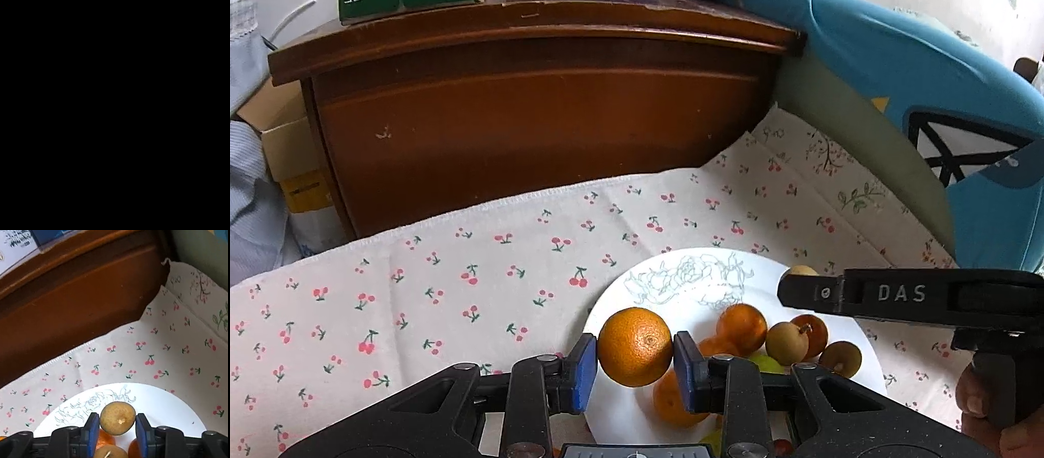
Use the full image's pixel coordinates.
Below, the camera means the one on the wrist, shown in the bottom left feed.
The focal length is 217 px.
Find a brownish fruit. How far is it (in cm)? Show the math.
Pixel: (118, 418)
Edges: (117, 401), (117, 435)
Size in pixels = 435 - 401 = 34 px
True size ≈ 2.4 cm
Depth = focal length × true size / size in pixels = 217 × 2.4 / 34 = 15.3 cm
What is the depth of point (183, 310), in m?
0.253
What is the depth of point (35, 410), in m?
0.295
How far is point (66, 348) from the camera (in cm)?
38.5
